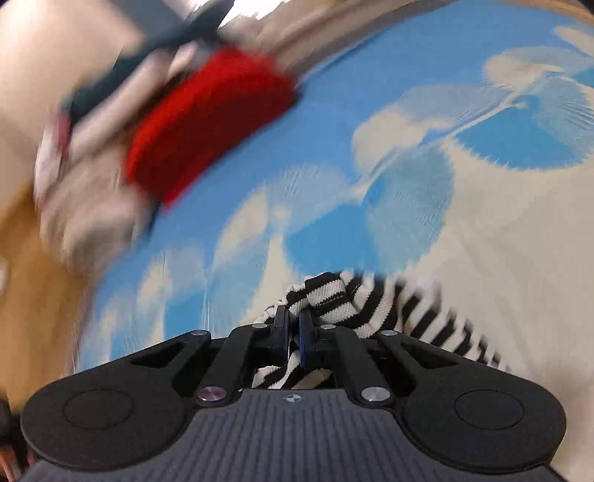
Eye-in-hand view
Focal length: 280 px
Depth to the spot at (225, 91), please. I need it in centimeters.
Around 60.3 cm

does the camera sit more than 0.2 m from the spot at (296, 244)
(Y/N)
Y

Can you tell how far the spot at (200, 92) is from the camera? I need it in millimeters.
Around 595 mm

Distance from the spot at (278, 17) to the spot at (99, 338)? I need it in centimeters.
Around 173.5 cm

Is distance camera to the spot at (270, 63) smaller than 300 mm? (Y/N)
N

